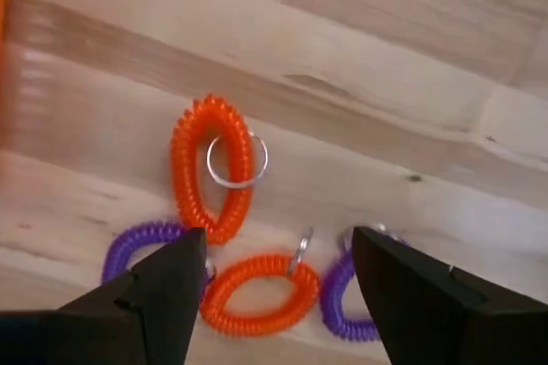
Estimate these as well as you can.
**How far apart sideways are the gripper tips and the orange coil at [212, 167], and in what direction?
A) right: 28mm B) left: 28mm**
B

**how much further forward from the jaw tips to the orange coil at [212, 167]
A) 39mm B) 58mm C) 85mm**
A

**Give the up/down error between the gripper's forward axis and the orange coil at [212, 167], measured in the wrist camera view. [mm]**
up: 13mm

